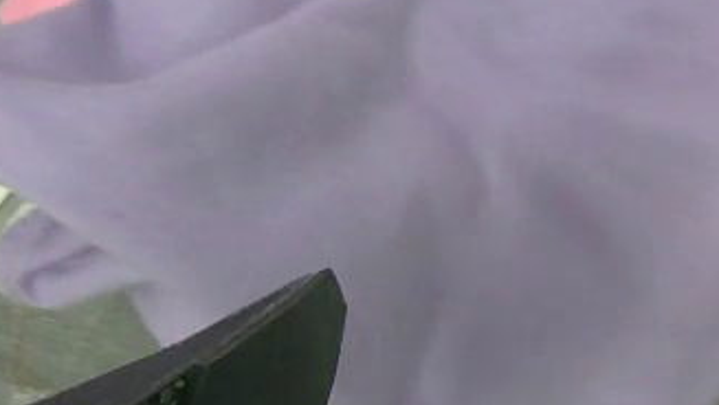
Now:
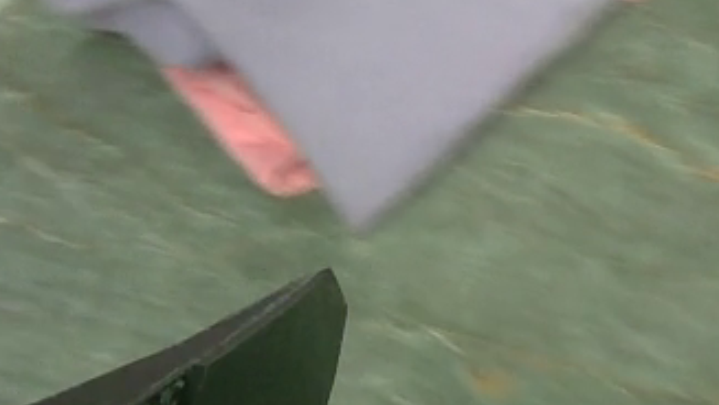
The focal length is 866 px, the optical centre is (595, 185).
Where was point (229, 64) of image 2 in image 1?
hidden
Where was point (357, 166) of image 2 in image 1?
out of view
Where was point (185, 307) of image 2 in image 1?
out of view
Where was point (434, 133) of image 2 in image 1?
out of view
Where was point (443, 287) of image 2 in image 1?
out of view
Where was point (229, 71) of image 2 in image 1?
hidden
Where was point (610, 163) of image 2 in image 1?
out of view
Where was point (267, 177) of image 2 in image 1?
out of view
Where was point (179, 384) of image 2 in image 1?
on the gripper
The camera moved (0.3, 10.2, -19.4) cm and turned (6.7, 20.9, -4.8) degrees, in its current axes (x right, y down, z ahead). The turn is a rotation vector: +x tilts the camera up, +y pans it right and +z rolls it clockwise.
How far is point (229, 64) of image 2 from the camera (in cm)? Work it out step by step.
Same point in image 1: hidden, so can't triangulate
Depth ~ 36.2 cm
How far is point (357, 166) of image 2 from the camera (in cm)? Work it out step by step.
Same point in image 1: out of view, so can't triangulate
Depth ~ 36.0 cm
